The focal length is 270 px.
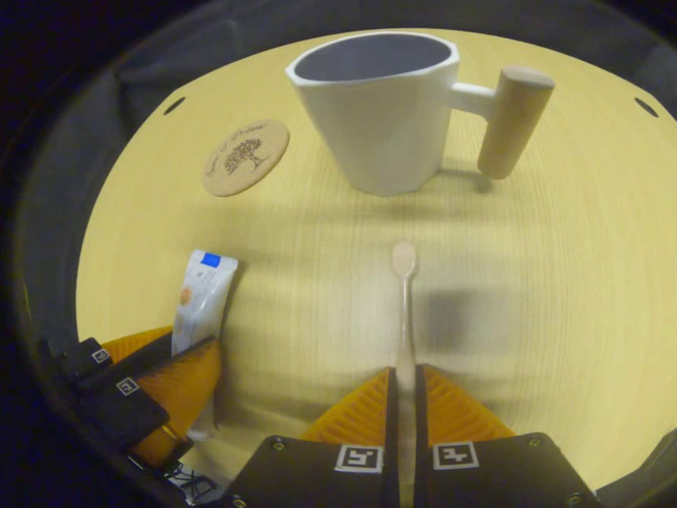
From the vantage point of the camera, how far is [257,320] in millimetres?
139

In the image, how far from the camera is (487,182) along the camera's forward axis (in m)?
0.124

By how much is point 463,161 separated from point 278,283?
13.3 cm

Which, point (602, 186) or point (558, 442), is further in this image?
point (602, 186)

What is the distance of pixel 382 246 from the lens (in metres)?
0.131

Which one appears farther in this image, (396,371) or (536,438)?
(396,371)

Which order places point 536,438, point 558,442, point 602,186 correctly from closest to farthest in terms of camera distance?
point 536,438 → point 558,442 → point 602,186

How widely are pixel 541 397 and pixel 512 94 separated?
0.531 feet

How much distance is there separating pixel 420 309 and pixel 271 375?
0.310 feet

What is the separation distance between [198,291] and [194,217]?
2.69 inches

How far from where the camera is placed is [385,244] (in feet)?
0.428

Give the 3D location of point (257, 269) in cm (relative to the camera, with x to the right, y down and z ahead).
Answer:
(-4.8, 0.9, 14.6)

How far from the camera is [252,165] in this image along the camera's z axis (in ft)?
0.536

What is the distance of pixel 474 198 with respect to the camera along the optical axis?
12.4 cm

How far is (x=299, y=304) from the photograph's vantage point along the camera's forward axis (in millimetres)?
135

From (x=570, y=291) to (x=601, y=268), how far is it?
0.102ft

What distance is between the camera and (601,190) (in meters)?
0.101

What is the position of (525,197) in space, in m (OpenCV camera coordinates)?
(0.103, -0.040, 0.116)

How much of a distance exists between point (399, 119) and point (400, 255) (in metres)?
0.074

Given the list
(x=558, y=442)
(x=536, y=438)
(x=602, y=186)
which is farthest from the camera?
(x=602, y=186)

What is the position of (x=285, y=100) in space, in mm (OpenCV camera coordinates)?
(-56, -148, 184)

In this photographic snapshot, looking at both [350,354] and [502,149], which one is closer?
[502,149]

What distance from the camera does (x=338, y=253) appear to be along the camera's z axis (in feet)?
0.446
